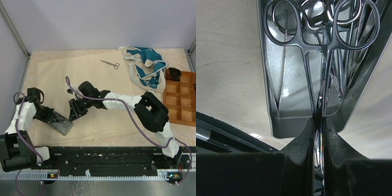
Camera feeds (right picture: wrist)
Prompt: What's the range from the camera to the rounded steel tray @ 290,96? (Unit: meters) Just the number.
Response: 0.193

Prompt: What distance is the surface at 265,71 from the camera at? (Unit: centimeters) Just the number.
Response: 16.1

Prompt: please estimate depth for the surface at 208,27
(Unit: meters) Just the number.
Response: 0.128

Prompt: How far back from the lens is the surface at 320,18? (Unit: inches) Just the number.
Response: 4.7

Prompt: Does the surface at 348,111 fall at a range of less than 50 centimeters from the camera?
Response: Yep

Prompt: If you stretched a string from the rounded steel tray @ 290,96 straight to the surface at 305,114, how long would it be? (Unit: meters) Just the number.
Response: 0.043

